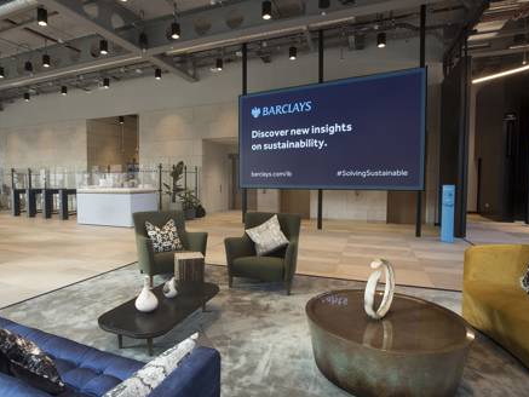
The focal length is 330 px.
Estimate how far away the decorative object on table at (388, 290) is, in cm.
214.1
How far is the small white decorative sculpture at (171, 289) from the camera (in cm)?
280.1
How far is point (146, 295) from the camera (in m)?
2.494
